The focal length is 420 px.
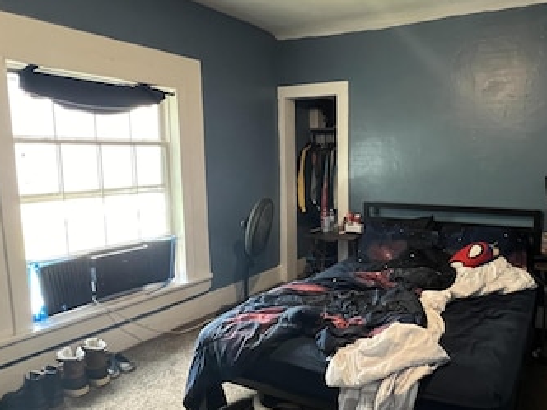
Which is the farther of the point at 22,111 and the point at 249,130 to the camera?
the point at 249,130

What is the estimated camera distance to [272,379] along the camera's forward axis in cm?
186

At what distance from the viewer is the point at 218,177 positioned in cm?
385

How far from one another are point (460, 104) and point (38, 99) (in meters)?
2.93

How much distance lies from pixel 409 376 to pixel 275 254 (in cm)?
301

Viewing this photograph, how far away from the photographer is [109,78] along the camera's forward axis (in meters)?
3.11

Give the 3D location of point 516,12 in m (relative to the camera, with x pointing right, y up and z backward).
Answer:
(1.88, 1.49, -2.89)

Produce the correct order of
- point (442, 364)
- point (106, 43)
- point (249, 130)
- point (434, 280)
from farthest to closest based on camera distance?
point (249, 130) > point (106, 43) > point (434, 280) > point (442, 364)

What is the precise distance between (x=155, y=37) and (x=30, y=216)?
148 centimetres

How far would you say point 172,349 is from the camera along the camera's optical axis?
10.5 feet

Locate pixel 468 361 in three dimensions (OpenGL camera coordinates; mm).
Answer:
(810, -647, -1577)

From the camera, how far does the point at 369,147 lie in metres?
3.82

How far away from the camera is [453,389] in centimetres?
145

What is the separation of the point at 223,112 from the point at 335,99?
1262mm

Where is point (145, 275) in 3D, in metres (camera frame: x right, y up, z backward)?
(-0.86, -0.52, -3.36)

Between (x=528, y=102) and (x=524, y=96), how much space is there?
0.19 ft

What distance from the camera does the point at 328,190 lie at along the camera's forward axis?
4.42 meters

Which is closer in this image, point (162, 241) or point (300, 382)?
point (300, 382)

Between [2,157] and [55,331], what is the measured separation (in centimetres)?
107

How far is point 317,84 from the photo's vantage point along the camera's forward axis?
4.10m

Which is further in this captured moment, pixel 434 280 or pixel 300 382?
pixel 434 280

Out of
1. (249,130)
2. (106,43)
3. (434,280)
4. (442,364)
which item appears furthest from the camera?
(249,130)

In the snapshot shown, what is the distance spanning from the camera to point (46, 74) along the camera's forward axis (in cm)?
286
